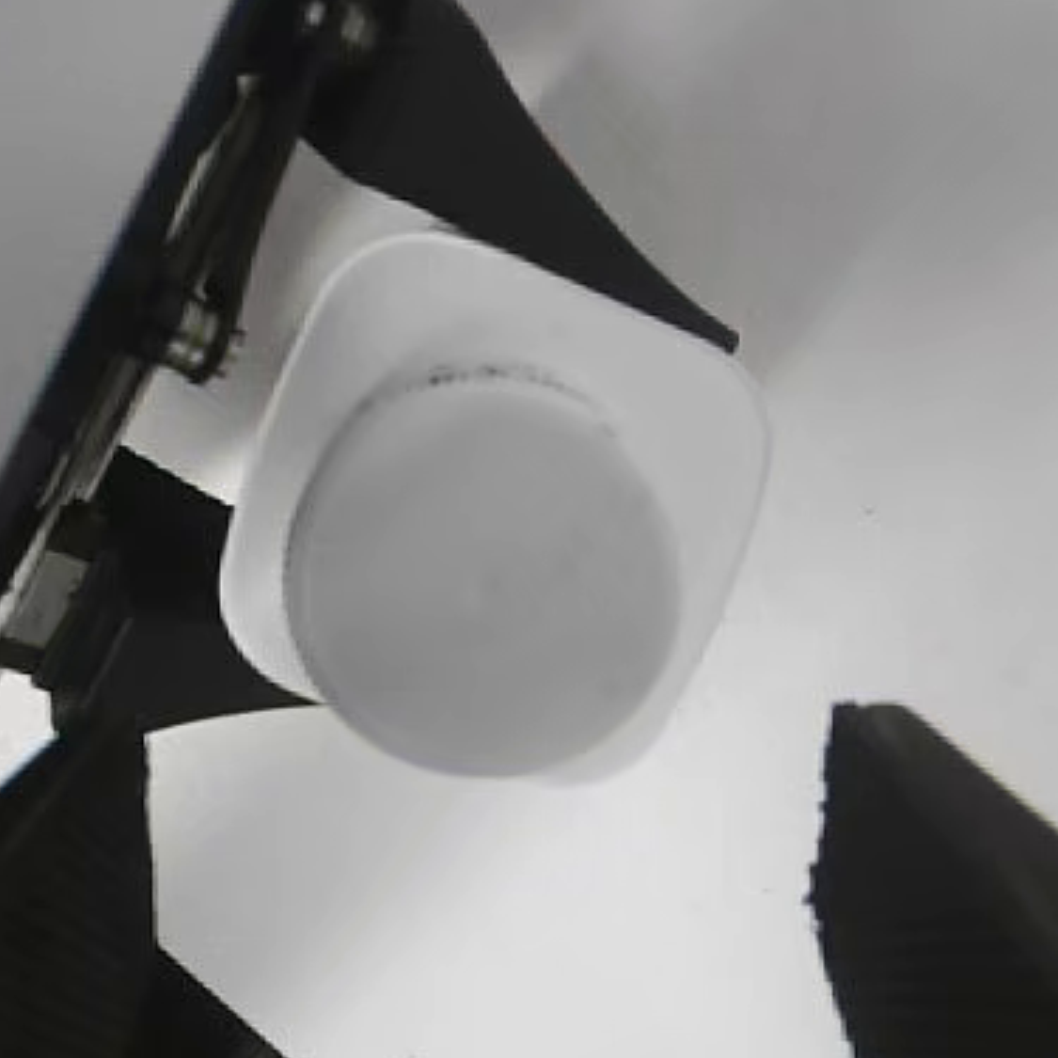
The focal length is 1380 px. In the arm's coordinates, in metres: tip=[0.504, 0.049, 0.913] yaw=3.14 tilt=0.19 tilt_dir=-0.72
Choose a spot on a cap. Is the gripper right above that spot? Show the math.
Cap: pixel (481, 574)
Going straight down, the gripper lands at: (516, 702)
Error right in the image ≈ -0.004 m
Error up in the image ≈ 0.014 m
Image right, in the arm's axes = (cos(yaw), sin(yaw)) = (cos(3.14), sin(3.14)) = (-1.000, 0.002)
Image up, in the arm's axes = (-sin(yaw), cos(yaw)) = (-0.002, -1.000)
Move = error right · image right + error up · image up = -0.004 · (-1.000, 0.002) + 0.014 · (-0.002, -1.000) = (0.004, -0.014) m
New position = tip + move = (0.504, 0.049) + (0.004, -0.014) = (0.508, 0.035) m
Length of the move = √(0.004² + (-0.014)²) = 0.015 m
Lined up (within 0.02 m)? 0.015 < 0.02, so yes
